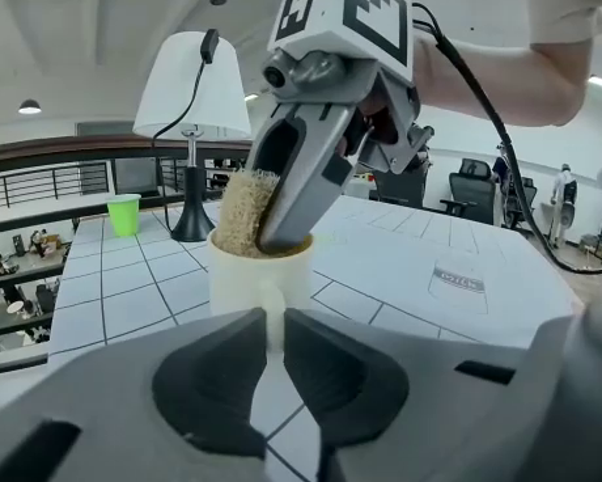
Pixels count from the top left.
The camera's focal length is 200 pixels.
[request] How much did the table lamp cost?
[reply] I can't tell the lamp's price from a photo.
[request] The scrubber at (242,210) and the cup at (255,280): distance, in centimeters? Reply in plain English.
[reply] The scrubber at (242,210) and the cup at (255,280) are 4.5 cm apart.
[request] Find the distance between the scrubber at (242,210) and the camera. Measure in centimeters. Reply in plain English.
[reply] The camera sees the scrubber at (242,210) at a depth of 12.0 cm.
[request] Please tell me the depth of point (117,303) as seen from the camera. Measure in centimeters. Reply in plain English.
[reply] The depth at point (117,303) is 16.2 cm.
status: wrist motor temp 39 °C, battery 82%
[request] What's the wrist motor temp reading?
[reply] 39 °C
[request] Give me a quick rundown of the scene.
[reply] Two grippers are working over a white table marked with dark grid lines, one at a pale mug and the other holding a tan, rough-textured scrubber at the mug's opening. A lamp with a white shade and a green cup stand further back. Behind the table are a railing, some dark office chairs and a bright open workspace.
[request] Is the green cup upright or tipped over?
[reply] The green cup is standing upright.
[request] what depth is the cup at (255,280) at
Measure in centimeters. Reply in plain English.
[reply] The distance from the camera to the cup at (255,280) is 12.2 cm.
